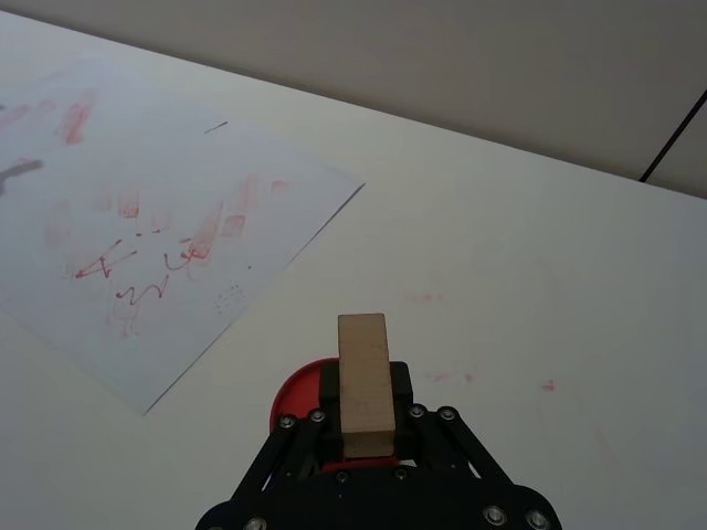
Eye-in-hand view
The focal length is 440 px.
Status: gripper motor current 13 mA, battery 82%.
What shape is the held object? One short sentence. It is a rectangular block.
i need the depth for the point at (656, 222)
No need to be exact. 328 mm
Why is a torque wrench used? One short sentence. It tightens a bolt to a set torque so it isn't too loose or too tight.
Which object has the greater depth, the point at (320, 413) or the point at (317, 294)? the point at (317, 294)
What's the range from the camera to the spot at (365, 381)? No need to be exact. 152 mm
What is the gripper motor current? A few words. 13 mA
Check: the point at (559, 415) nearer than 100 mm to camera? no
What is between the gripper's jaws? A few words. A wooden block
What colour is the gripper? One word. Black
